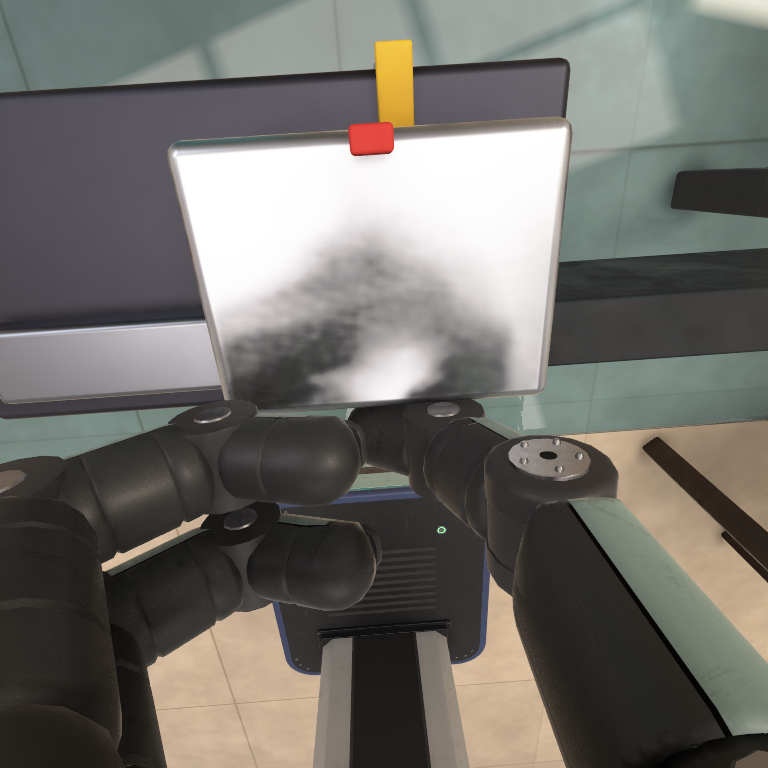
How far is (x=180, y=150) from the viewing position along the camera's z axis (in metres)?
0.105

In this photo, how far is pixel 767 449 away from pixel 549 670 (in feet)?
4.909

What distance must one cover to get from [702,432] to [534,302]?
1290mm

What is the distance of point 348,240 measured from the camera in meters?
0.114

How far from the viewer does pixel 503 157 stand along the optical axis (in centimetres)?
10.8

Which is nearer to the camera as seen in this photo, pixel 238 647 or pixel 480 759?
pixel 238 647

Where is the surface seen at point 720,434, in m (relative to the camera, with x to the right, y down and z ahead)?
(0.874, 0.131, 1.144)

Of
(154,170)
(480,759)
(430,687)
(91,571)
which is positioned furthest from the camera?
(480,759)

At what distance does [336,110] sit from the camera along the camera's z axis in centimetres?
14.8

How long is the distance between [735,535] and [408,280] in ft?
3.457

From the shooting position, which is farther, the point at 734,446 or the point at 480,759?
the point at 480,759

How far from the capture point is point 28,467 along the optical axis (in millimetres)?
88

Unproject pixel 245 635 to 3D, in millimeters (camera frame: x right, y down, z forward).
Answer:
(-438, 795, 1392)

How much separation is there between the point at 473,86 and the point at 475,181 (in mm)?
62

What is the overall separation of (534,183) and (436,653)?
1058mm

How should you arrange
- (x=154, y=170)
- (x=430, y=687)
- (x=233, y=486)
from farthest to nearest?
(x=430, y=687), (x=154, y=170), (x=233, y=486)

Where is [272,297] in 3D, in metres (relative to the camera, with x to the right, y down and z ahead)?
(-0.030, -0.024, 0.120)

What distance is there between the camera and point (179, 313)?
16.7 cm

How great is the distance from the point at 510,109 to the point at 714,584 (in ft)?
5.710

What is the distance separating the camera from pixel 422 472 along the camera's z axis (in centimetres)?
12.8

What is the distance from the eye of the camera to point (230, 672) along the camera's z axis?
1466 mm

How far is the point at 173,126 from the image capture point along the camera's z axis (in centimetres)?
14.8
